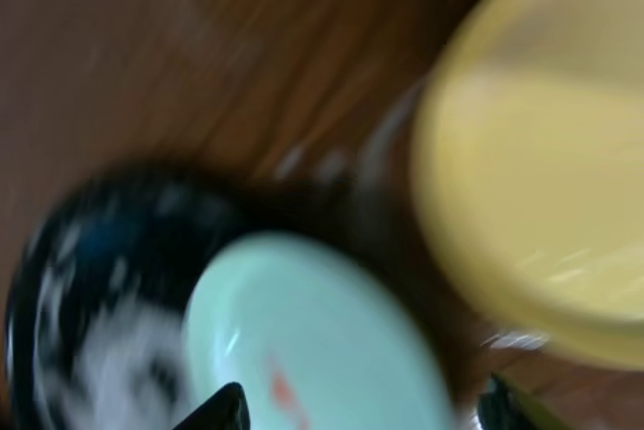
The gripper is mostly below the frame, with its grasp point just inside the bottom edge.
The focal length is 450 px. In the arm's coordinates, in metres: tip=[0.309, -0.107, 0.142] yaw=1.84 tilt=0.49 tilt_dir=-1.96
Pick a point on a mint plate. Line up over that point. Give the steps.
Mint plate: pixel (317, 376)
Spot straight below the gripper: (472, 278)
Gap right in the picture ≈ -0.086 m
Gap up in the picture ≈ -0.064 m
Picture right, in the arm's axes = (cos(yaw), sin(yaw)) = (cos(1.84), sin(1.84)) = (-0.266, 0.964)
Picture up, in the arm's axes = (-sin(yaw), cos(yaw)) = (-0.964, -0.266)
Move = gap right × picture right + gap up × picture up = -0.086 × (-0.266, 0.964) + (-0.064) × (-0.964, -0.266) = (0.085, -0.066) m
Goal = tip + move = (0.309, -0.107) + (0.085, -0.066) = (0.394, -0.173) m
Distance to move = √(0.085² + (-0.066)²) = 0.108 m
Lined up before moving (within 0.02 m)? 0.108 ≥ 0.02, so no
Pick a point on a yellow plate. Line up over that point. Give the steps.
Yellow plate: pixel (636, 182)
Spot straight below the gripper: (472, 278)
Gap right in the picture ≈ 0.071 m
Gap up in the picture ≈ 0.050 m
Picture right, in the arm's axes = (cos(yaw), sin(yaw)) = (cos(1.84), sin(1.84)) = (-0.266, 0.964)
Picture up, in the arm's axes = (-sin(yaw), cos(yaw)) = (-0.964, -0.266)
Move = gap right × picture right + gap up × picture up = 0.071 × (-0.266, 0.964) + 0.050 × (-0.964, -0.266) = (-0.067, 0.055) m
Goal = tip + move = (0.309, -0.107) + (-0.067, 0.055) = (0.242, -0.052) m
Distance to move = √((-0.067)² + 0.055²) = 0.087 m
Lined up before moving (within 0.02 m)? 0.087 ≥ 0.02, so no
